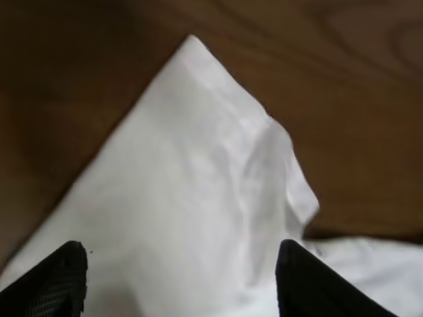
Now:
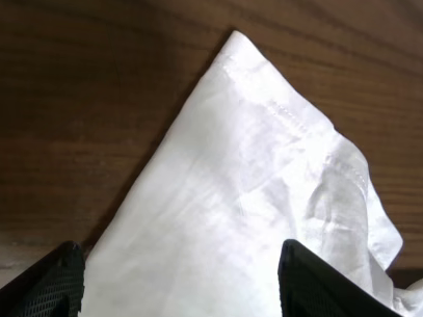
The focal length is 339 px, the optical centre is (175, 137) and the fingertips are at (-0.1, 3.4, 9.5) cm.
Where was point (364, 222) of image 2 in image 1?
[285, 183]
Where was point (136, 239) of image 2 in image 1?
[105, 180]
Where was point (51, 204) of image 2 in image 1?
[41, 150]
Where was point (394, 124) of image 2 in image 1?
[308, 109]
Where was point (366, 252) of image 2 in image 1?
[286, 206]
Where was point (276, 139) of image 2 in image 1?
[220, 116]
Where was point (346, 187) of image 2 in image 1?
[273, 156]
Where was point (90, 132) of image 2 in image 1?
[78, 97]
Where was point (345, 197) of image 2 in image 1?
[272, 164]
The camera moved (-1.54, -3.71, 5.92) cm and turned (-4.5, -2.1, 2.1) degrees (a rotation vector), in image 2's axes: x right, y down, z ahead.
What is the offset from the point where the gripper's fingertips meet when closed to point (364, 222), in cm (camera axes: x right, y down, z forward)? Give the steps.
Same point in image 1: (285, 183)
Lens distortion: small
With the camera's turn undone = (285, 183) rotated by (4.5, 2.1, -2.1) degrees = (299, 152)
Disparity in y = 152 - 222 = -70 px
Pixels from centre = 152 - 137 = 15 px
Depth = (focal length * move down - pixels from centre * move ahead) / disparity = (339 * (-3.71) - 15 * 5.92) / (-70) = (-1257.69 - 88.8) / (-70) = -1346.49 / (-70) = 19.2 cm
Right of the camera = (x - centre x) * depth / focal length = (364 - 175) * 19.2 / 339 = 10.7 cm
Down from the camera = (y - centre y) * depth / focal length = (222 - 137) * 19.2 / 339 = 4.8 cm
Offset = (right, down, depth) - fingertips = (10.7, 4.8, 19.2) - (-0.1, 3.4, 9.5) = (10.8, 1.4, 9.7) cm
If I closed now, would that point be between the fingertips? no
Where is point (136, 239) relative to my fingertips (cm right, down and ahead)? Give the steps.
Same point in image 1: (105, 180)
Lens distortion: small
With the camera's turn undone = (105, 180) rotated by (4.5, 2.1, -2.1) degrees = (119, 155)
Disparity in y = 155 - 239 = -84 px
Pixels from centre = 155 - 137 = 18 px
Depth = (focal length * move down - pixels from centre * move ahead) / disparity = (339 * (-3.71) - 18 * 5.92) / (-84) = (-1257.69 - 106.56) / (-84) = -1364.25 / (-84) = 16.2 cm
Right of the camera = (x - centre x) * depth / focal length = (136 - 175) * 16.2 / 339 = -1.9 cm
Down from the camera = (y - centre y) * depth / focal length = (239 - 137) * 16.2 / 339 = 4.9 cm
Offset = (right, down, depth) - fingertips = (-1.9, 4.9, 16.2) - (-0.1, 3.4, 9.5) = (-1.8, 1.5, 6.7) cm
If I closed now, would that point be between the fingertips? no
